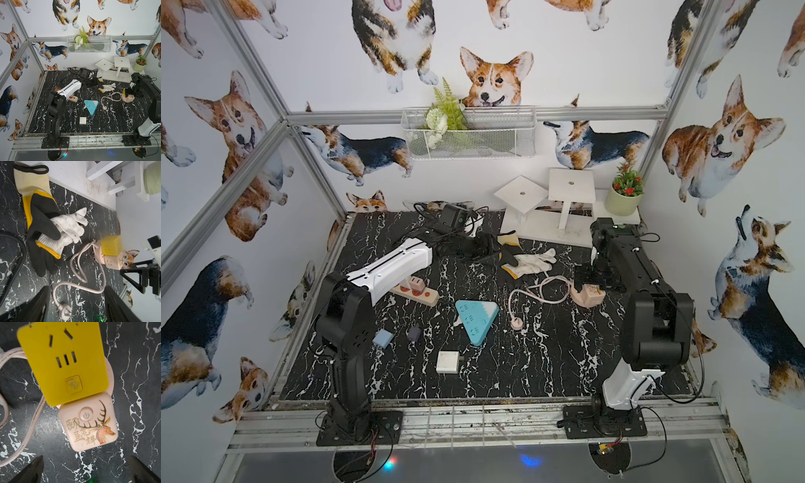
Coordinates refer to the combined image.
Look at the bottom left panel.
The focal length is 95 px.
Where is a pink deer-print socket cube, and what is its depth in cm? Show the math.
Pixel: (88, 422)
Opposite edges: (64, 430), (114, 415)
Span in pixels = √((114 − 64)² + (430 − 415)²) = 52 px
True span ≈ 5.4 cm
Depth = focal length × true span / span in pixels = 95 × 5.4 / 52 = 9.9 cm
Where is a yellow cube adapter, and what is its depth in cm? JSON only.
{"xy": [63, 362], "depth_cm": 7.4}
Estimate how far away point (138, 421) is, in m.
0.207
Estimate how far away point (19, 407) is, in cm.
18.3
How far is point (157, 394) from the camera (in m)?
0.185
